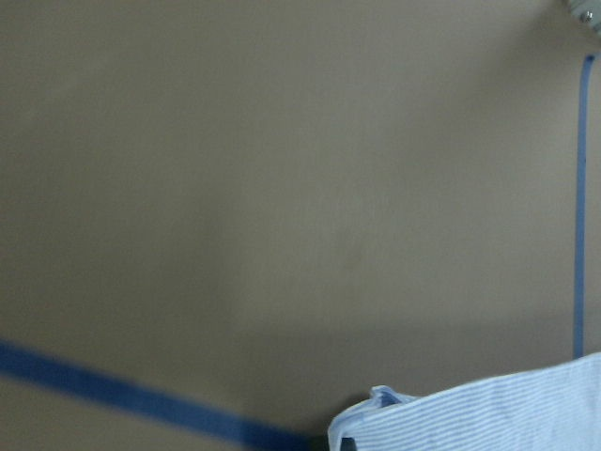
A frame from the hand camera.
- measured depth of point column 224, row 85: 0.216 m
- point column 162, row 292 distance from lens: 0.179 m
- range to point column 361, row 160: 0.242 m
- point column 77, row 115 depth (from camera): 0.181 m
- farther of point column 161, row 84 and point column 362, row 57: Point column 362, row 57
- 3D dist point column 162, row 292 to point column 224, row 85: 0.105 m
